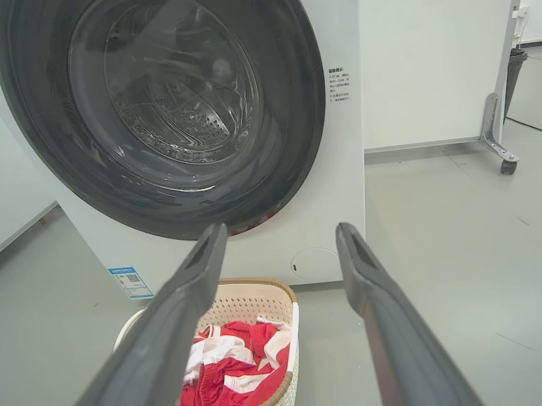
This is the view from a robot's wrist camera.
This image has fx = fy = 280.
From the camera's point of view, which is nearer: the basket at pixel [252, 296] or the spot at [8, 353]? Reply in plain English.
In the depth comparison of the basket at pixel [252, 296] and the spot at [8, 353], the closer one is the basket at pixel [252, 296].
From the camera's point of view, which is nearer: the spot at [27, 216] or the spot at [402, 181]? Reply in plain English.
In the depth comparison of the spot at [27, 216] and the spot at [402, 181], the closer one is the spot at [402, 181].
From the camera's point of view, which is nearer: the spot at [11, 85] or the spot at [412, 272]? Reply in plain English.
In the depth comparison of the spot at [11, 85] and the spot at [412, 272], the closer one is the spot at [11, 85].
